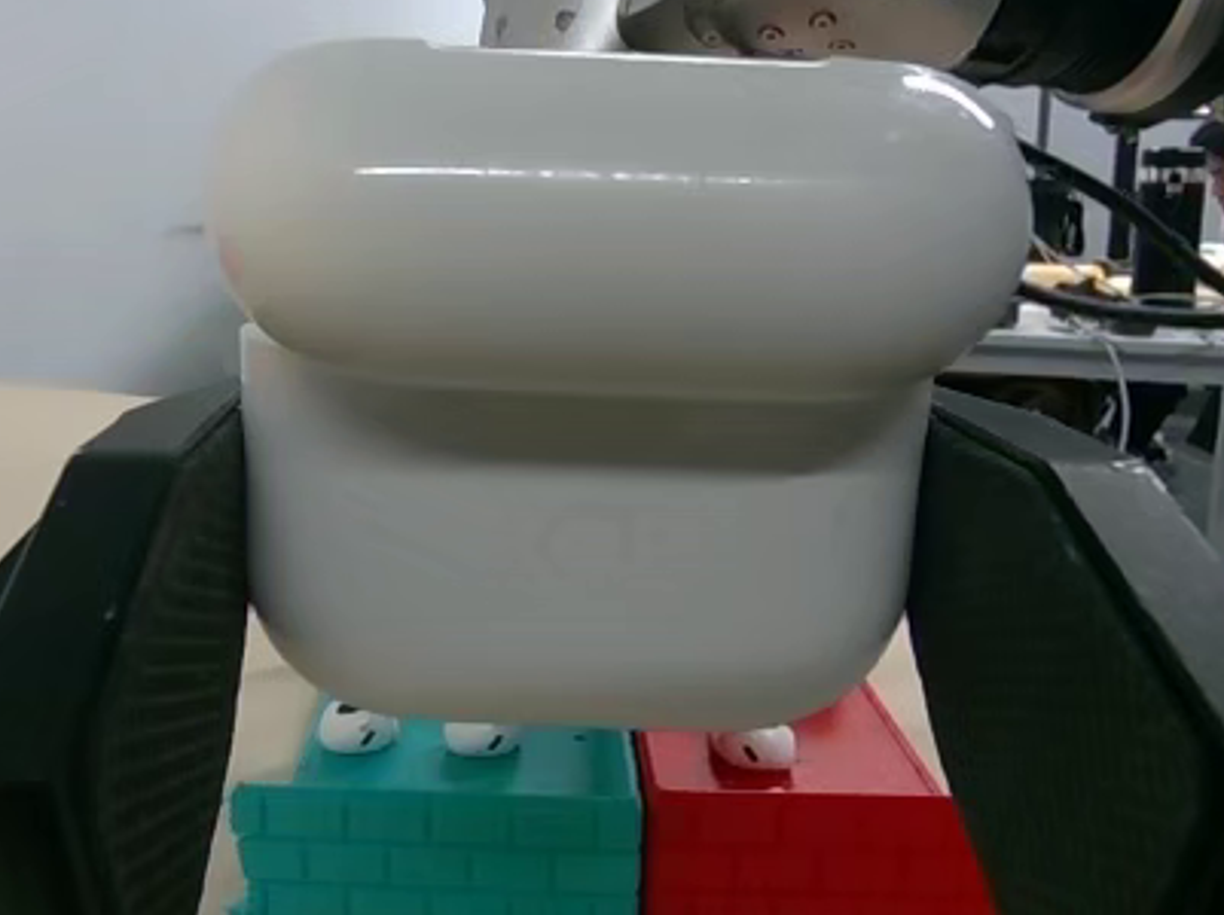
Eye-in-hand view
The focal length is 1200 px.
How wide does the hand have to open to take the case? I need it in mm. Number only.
50
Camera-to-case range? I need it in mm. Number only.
78
